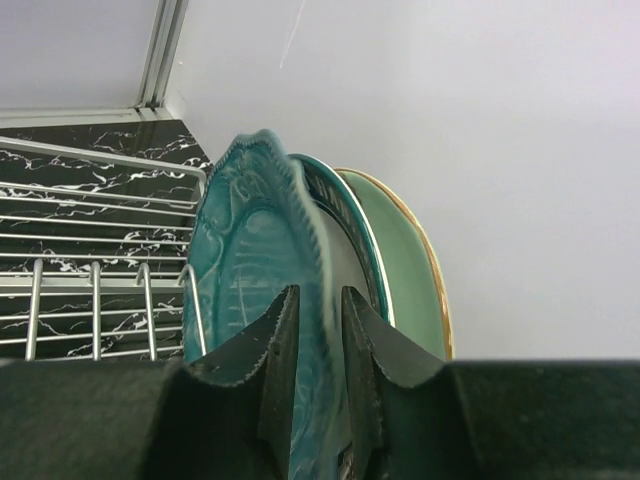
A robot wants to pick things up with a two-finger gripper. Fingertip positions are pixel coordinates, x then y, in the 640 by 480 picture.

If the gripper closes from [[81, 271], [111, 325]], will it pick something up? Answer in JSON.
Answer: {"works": true}

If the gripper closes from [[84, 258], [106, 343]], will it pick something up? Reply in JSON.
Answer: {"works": true}

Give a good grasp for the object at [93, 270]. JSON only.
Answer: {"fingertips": [[70, 302], [114, 297]]}

